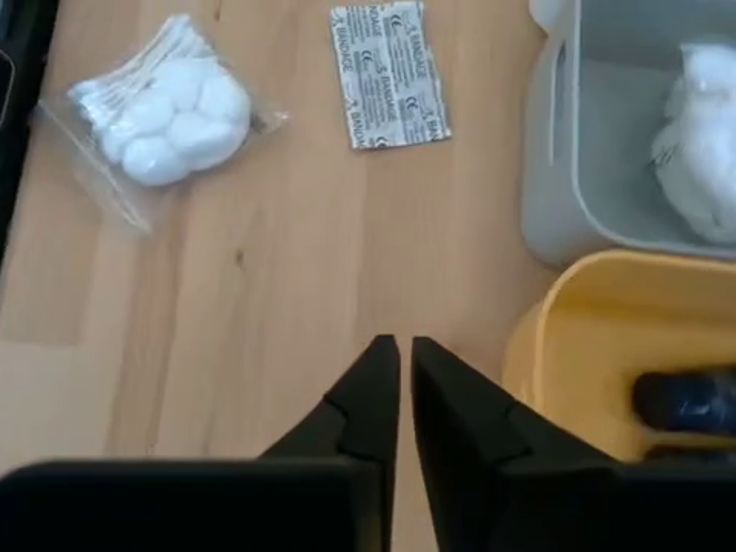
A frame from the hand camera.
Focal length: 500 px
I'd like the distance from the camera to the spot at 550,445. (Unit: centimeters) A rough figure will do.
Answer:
6 cm.
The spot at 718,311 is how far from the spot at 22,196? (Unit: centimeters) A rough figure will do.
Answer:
36 cm.
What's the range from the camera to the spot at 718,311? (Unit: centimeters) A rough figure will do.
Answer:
24 cm.
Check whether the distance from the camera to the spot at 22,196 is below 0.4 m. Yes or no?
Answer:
Yes.
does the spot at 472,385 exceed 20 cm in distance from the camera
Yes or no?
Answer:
No.
